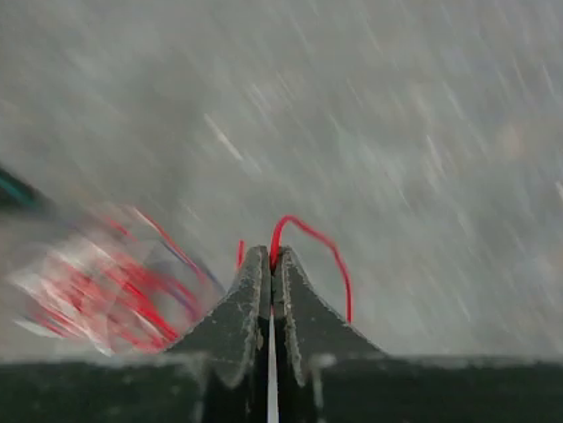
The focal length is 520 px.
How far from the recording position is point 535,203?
38.8 cm

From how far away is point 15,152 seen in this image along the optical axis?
0.472 metres

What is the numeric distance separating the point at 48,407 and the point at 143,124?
451 mm

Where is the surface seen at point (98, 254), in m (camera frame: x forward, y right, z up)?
(0.425, -0.150, -0.035)

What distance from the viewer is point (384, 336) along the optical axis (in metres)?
0.372

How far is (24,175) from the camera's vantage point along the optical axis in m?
0.462

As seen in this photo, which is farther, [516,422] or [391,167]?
[391,167]

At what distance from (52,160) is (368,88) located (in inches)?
11.25

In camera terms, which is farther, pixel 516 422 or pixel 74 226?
pixel 74 226

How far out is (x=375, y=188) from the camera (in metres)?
0.410

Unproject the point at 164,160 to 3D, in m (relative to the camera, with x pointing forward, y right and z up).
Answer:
(0.446, -0.100, 0.044)

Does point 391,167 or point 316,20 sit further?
point 316,20

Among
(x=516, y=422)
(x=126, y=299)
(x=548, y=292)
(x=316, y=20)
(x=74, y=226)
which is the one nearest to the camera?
(x=516, y=422)

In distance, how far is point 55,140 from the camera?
0.470 m

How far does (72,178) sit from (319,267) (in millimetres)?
230

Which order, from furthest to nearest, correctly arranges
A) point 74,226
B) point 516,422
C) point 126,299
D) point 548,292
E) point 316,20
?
point 316,20 → point 74,226 → point 126,299 → point 548,292 → point 516,422

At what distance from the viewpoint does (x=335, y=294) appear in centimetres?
38.7

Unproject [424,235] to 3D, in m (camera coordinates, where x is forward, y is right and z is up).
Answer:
(0.392, 0.107, -0.018)

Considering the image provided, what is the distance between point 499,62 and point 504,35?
2.8cm

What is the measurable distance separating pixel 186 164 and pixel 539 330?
29.7 cm

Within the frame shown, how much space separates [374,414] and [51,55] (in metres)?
0.552

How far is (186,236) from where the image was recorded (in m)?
0.420

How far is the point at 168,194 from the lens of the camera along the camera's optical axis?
435 mm
